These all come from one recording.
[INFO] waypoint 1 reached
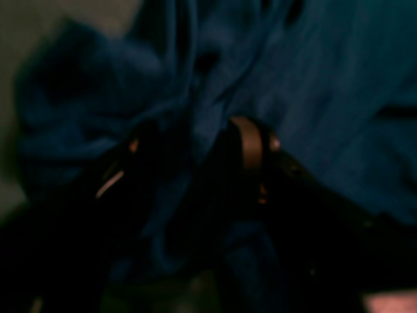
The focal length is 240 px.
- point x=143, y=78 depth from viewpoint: 119 mm
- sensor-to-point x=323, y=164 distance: 140 mm
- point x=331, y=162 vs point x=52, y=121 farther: point x=331, y=162
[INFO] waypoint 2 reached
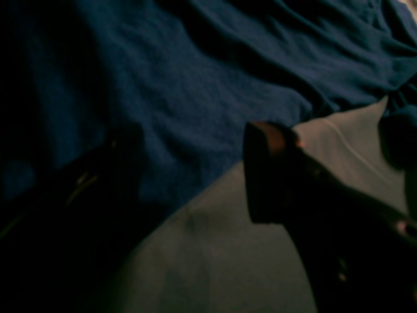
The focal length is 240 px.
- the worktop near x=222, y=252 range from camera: 142 mm
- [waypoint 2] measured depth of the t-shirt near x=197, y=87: 154 mm
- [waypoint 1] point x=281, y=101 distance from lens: 135 mm
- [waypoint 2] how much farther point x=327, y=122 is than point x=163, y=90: 80 mm
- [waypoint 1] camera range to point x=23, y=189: 129 mm
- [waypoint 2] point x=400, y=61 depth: 301 mm
